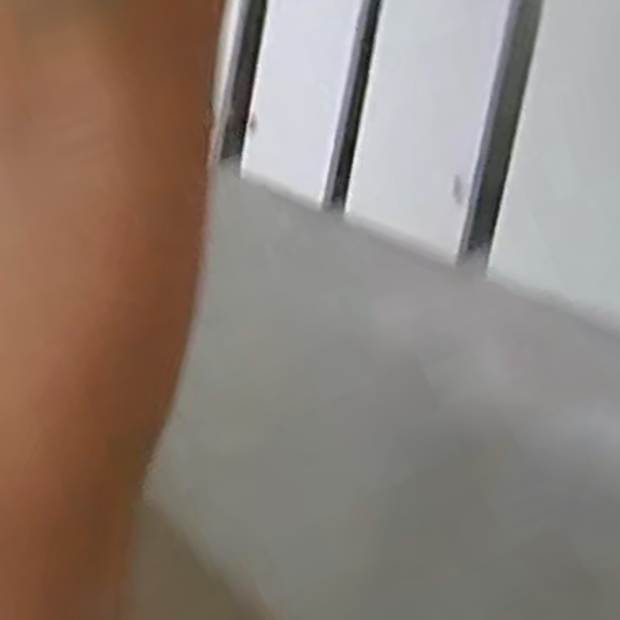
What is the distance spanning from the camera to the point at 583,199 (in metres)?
1.289

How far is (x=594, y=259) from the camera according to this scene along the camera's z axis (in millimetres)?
1265

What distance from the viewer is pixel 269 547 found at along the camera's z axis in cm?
90.6

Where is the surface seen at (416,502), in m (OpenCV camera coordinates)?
(0.093, 0.167, 0.873)

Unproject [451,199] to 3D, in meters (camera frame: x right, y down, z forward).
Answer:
(0.208, -0.162, 1.450)

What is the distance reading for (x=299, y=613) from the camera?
0.888 meters

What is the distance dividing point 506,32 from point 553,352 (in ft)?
1.534

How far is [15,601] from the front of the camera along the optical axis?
301mm

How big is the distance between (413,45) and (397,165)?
7.27 inches

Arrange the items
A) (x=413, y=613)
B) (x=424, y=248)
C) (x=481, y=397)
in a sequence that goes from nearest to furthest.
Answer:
1. (x=413, y=613)
2. (x=481, y=397)
3. (x=424, y=248)

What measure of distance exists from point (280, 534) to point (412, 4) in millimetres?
917

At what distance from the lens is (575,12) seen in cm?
131.4

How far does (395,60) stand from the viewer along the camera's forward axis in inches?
60.01

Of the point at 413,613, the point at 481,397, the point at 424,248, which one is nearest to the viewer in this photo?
the point at 413,613

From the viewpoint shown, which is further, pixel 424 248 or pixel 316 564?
pixel 424 248

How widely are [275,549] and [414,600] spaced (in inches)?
5.23

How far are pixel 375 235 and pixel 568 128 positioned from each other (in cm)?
33.2

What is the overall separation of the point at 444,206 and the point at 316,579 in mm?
718

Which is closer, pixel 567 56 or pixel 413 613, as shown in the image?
pixel 413 613

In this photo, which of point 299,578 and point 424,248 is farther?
point 424,248

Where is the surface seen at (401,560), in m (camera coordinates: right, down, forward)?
(0.079, 0.215, 0.865)

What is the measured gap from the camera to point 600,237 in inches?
49.54

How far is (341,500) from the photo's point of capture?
0.888 metres
